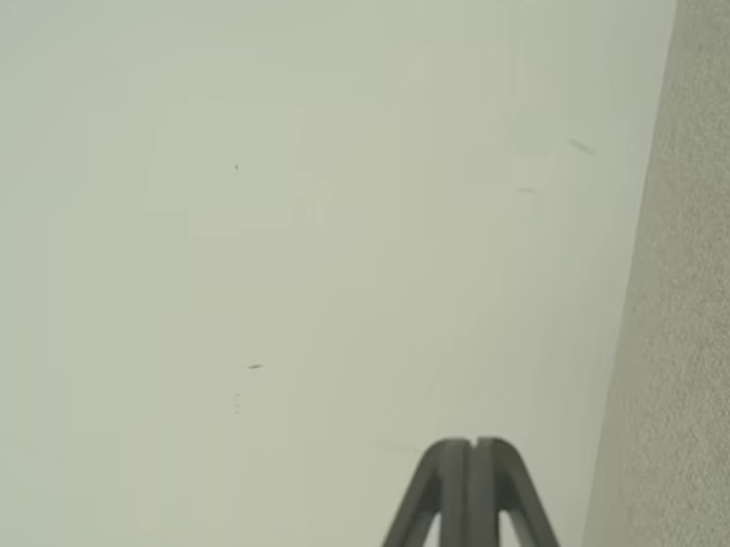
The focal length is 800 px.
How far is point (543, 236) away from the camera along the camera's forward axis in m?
0.57

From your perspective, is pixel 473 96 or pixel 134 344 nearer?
pixel 473 96

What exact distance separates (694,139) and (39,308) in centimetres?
49.6

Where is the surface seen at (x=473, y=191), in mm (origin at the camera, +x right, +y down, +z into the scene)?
(75, -57, 558)

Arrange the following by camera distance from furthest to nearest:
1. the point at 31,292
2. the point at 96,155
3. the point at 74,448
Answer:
1. the point at 74,448
2. the point at 31,292
3. the point at 96,155

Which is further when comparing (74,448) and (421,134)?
(74,448)

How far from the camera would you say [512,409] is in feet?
2.08

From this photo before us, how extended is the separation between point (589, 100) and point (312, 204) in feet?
0.66

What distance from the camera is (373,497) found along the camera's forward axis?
2.228ft

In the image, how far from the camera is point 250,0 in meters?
0.52

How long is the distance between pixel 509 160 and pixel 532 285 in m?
0.10

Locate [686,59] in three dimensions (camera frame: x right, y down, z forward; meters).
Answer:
(0.130, -0.088, 0.320)

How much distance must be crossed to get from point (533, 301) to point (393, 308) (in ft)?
0.34

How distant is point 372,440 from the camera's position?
0.66 m

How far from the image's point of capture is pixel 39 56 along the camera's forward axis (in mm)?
551

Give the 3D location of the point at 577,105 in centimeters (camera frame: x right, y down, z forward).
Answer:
(14.0, -11.1, 52.7)

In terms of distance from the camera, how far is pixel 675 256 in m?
0.31

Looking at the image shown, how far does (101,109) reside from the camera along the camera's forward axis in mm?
561

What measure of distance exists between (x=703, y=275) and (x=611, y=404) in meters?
0.17

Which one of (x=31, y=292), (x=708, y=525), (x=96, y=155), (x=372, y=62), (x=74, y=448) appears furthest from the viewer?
(x=74, y=448)

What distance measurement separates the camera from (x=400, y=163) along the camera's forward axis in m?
0.56

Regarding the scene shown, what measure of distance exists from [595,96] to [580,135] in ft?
0.09
